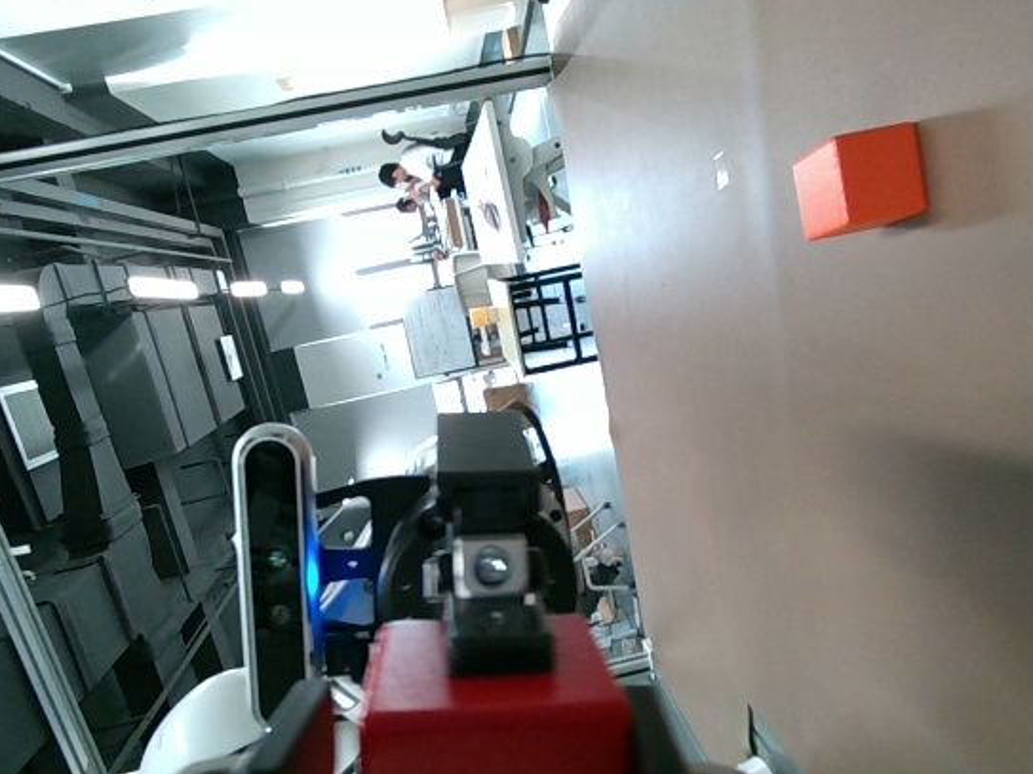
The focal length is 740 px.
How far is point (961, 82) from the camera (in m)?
0.361
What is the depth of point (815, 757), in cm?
72.5
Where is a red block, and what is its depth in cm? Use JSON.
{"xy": [860, 181], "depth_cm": 40.4}
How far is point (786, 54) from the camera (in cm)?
51.5
